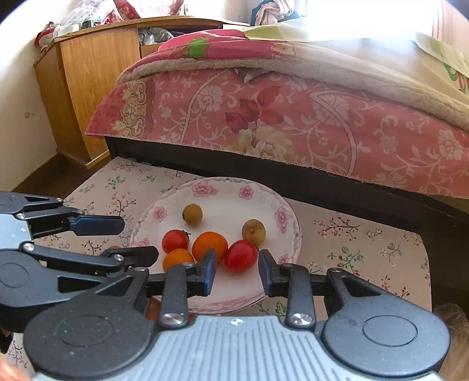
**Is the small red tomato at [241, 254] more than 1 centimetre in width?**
Yes.

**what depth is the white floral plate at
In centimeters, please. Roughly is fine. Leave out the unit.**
29

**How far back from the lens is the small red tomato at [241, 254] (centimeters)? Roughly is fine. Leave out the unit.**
20

